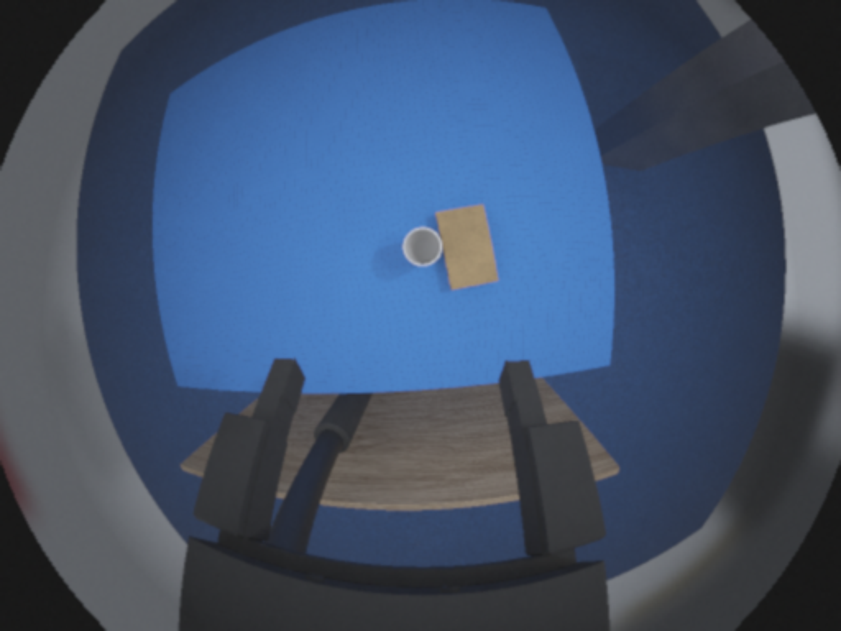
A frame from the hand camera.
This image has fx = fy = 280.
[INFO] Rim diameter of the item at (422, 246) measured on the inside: 5.5 cm
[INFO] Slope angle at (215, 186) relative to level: 0 degrees
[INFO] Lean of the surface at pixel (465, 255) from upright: 90 degrees
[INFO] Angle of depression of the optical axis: 79 degrees
